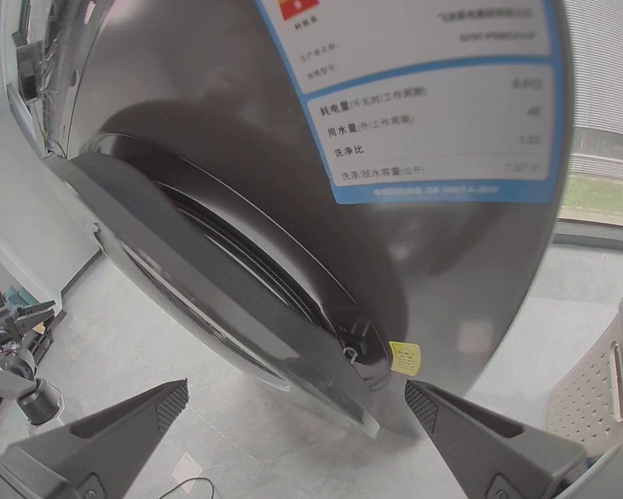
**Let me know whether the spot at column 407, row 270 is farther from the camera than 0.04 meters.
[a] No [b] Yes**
b

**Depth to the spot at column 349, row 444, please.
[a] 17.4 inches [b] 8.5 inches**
a

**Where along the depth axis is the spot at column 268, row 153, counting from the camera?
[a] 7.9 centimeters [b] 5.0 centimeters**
a

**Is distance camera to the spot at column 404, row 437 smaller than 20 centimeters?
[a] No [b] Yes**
a

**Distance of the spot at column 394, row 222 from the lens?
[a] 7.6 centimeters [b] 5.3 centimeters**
a

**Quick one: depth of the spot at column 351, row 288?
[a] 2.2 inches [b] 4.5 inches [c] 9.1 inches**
b

